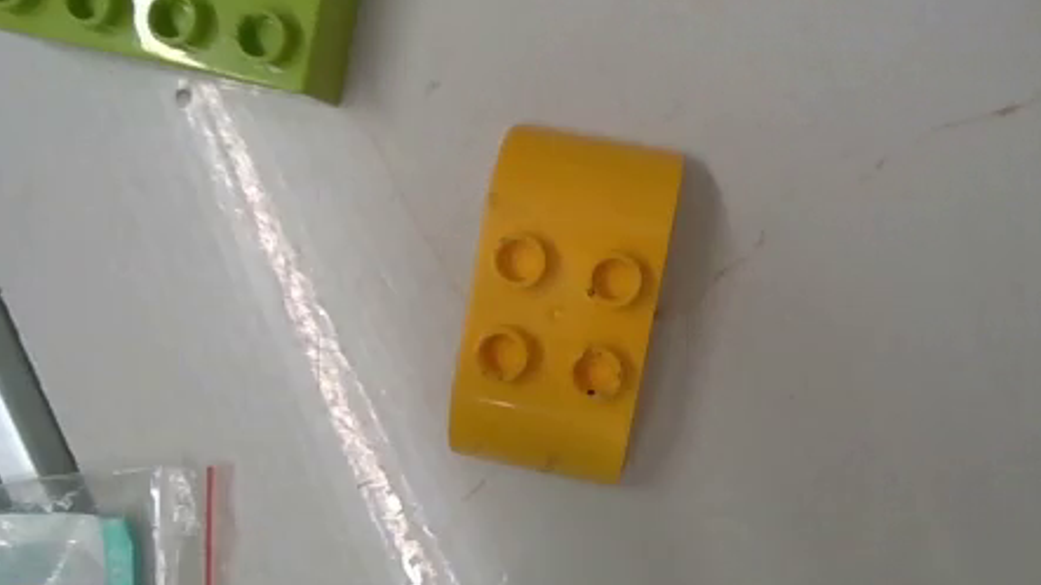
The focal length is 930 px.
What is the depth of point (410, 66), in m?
0.175
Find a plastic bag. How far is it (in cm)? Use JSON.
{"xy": [19, 574], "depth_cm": 19.0}
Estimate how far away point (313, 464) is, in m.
0.186
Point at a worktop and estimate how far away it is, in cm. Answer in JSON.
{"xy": [912, 104], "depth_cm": 16.5}
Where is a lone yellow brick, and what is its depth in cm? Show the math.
Position in the image: (567, 304)
Edge pixels: (528, 465), (596, 136)
Size in the image = √((596 - 528)² + (465 - 136)²) = 336 px
Real size ≈ 6.0 cm
Distance = focal length × real size / size in the image = 930 × 6.0 / 336 = 16.6 cm
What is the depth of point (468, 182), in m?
0.176
